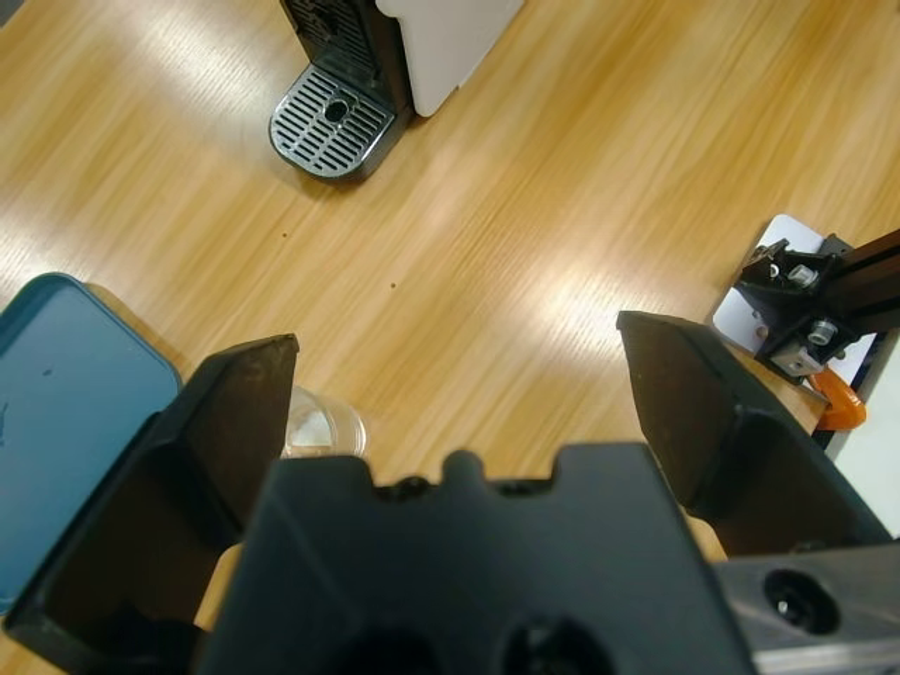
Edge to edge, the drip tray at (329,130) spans 8.8 centimetres.
